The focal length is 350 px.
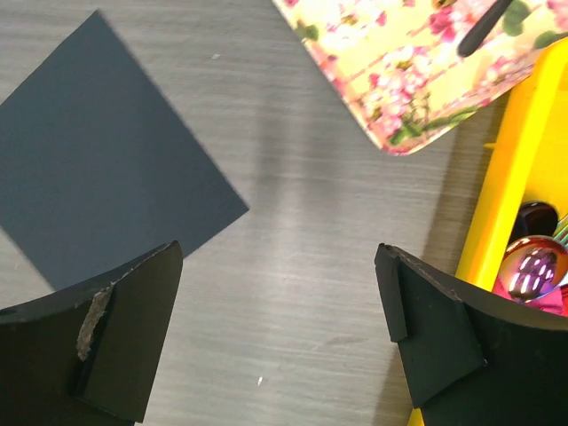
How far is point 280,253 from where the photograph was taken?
290mm

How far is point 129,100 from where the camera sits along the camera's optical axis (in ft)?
0.920

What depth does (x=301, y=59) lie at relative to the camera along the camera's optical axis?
26.1cm

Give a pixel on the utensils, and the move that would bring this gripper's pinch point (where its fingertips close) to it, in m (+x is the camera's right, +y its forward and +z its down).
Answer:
(532, 268), offset (0.164, 0.076, 0.019)

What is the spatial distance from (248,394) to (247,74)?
0.279 metres

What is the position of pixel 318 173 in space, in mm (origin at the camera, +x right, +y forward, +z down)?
(26, 275, -31)

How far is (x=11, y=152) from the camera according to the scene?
300 mm

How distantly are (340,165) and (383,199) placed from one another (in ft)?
0.142

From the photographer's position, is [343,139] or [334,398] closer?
[343,139]

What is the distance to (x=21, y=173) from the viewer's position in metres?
0.303

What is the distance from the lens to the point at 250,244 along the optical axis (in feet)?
0.956

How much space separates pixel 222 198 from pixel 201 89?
88 mm

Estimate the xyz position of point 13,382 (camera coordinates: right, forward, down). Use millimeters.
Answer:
(-49, 62, 31)

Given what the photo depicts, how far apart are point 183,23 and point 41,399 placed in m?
0.270

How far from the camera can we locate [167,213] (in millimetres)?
294

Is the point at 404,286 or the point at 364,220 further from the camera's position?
the point at 364,220

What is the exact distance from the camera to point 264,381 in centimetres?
31.4

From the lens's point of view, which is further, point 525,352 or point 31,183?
point 31,183
